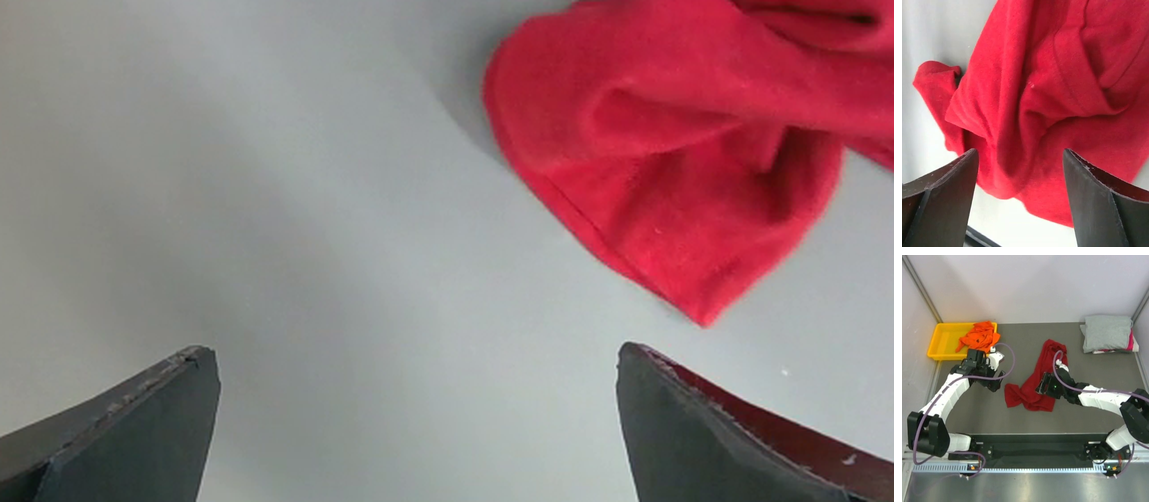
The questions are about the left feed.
> how far sideways is the red cloth at 685,130 from the tool tip
right: 8.2 centimetres
> How far does the hand need to go straight ahead to be even with the red cloth at 685,130?
about 8.7 centimetres
